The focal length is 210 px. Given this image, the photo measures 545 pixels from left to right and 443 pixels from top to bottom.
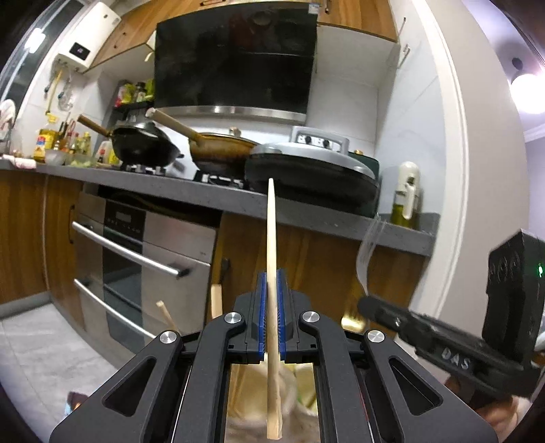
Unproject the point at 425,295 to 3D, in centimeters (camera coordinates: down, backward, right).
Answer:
(13.2, -30.1, 28.7)

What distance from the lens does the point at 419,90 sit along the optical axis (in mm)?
402

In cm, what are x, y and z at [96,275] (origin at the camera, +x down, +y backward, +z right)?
(16.7, -49.6, -58.2)

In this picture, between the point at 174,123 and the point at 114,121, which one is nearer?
the point at 174,123

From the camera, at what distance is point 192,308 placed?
43.7 centimetres

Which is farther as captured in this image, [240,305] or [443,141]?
[443,141]

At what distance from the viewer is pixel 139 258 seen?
15.82 inches

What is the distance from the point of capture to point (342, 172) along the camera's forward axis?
325 millimetres

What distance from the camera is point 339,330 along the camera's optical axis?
70 millimetres

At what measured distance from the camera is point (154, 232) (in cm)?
44.3

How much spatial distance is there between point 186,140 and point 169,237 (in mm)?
779

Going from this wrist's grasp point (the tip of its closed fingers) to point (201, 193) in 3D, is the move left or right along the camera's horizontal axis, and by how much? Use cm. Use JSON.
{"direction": "left", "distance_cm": 13.9}

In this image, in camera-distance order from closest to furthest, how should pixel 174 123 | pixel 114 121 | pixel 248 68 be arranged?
pixel 174 123, pixel 248 68, pixel 114 121

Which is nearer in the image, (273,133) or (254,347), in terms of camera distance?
(254,347)

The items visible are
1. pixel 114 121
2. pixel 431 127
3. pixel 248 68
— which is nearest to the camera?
pixel 431 127

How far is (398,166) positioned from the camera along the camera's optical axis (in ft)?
1.905

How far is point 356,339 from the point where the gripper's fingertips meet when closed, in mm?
69

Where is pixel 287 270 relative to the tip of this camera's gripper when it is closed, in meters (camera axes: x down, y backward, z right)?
(0.053, -0.268, 0.028)

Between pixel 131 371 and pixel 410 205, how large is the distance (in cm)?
46.1

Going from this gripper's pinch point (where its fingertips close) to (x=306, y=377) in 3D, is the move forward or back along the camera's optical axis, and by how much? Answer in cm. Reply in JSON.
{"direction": "forward", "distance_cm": 4.7}

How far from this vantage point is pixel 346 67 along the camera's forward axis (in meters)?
0.772

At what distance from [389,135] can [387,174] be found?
0.561ft

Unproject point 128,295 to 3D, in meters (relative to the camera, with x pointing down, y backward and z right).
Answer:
(0.202, -0.472, -0.411)

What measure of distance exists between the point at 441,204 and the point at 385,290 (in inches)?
8.21

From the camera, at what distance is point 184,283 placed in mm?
436

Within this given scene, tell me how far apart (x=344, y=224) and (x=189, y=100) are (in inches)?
41.24

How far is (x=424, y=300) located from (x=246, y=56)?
3.578ft
